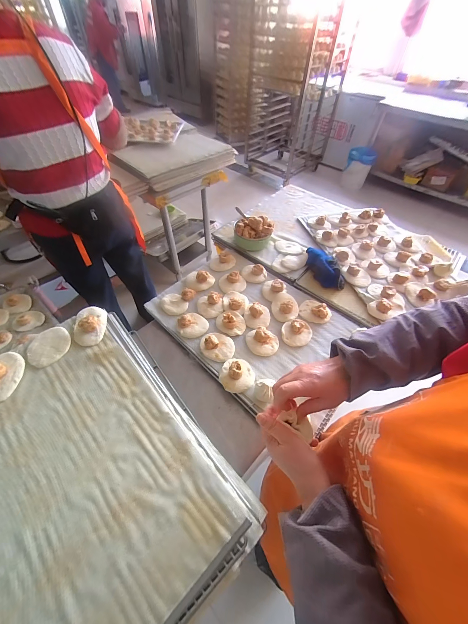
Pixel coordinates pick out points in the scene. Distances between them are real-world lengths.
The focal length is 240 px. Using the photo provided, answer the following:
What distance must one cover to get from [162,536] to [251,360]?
39.0cm

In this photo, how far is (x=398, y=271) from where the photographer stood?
2.825ft

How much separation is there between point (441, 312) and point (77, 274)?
4.029 ft

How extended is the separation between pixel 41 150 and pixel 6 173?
0.14m

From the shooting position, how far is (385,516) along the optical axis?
218 mm

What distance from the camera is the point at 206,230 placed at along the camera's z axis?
1919 millimetres

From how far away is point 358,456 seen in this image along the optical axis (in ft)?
0.92

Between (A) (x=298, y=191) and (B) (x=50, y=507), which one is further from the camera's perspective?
(A) (x=298, y=191)

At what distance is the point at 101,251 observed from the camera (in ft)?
3.30

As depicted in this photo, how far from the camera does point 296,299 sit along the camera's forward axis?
79.3 centimetres

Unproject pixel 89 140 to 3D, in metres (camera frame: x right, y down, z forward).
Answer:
(-0.457, -0.541, 0.763)

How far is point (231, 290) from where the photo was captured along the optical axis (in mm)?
797

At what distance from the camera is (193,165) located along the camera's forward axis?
1398mm

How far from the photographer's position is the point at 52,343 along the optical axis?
0.58 metres

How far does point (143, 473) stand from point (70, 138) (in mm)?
908

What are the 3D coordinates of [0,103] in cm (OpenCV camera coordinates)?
(-57.8, -51.6, 59.9)

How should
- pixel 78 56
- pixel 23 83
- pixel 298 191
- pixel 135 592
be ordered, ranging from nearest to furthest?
pixel 135 592 → pixel 23 83 → pixel 78 56 → pixel 298 191

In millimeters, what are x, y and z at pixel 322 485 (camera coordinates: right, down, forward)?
(106, 209, 291)

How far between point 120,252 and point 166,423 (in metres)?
0.97

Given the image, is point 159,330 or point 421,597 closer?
point 421,597

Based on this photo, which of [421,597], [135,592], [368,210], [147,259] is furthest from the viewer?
[147,259]

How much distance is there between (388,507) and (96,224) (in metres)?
1.08
